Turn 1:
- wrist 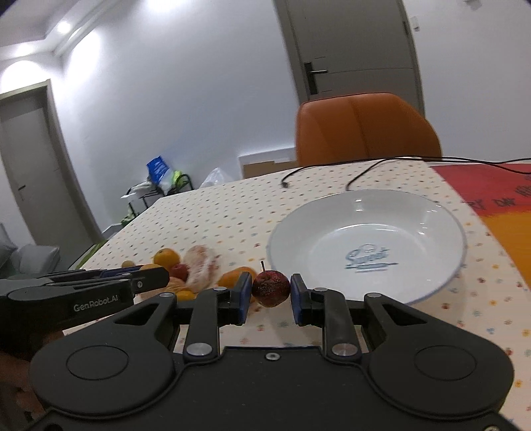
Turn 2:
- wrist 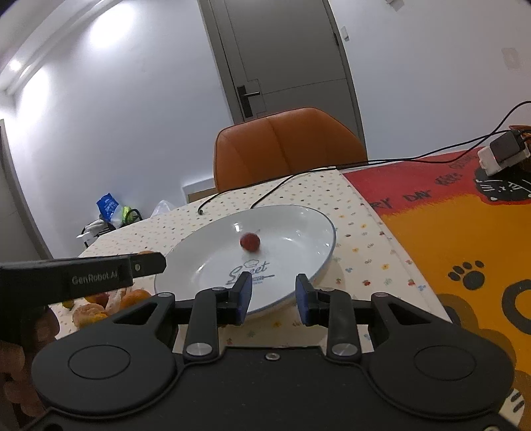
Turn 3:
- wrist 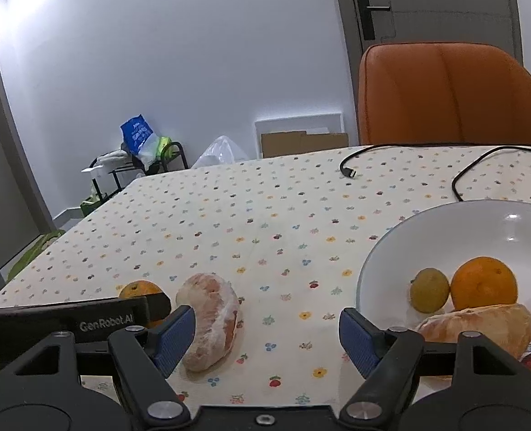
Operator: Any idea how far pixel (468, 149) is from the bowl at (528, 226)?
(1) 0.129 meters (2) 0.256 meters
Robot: 2
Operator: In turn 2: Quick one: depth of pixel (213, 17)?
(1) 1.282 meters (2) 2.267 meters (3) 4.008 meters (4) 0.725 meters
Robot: 1
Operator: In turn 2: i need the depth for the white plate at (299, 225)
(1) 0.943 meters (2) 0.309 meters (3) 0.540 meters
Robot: 2
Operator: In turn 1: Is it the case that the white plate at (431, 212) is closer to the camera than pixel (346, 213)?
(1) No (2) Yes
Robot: 2
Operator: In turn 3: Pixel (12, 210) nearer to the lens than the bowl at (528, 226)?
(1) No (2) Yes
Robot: 1
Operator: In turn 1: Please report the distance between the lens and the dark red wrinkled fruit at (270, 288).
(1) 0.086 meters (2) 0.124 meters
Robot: 2
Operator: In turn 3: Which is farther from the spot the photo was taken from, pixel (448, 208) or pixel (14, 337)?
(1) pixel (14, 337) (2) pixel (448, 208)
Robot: 2
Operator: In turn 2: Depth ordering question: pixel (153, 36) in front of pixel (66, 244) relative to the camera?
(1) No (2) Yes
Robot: 2
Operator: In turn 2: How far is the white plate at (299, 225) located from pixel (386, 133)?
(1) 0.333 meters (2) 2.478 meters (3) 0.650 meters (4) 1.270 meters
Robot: 4
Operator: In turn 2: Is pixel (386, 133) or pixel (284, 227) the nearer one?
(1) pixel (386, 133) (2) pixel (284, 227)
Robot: 2
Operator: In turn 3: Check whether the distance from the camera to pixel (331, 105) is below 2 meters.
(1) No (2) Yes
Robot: 2
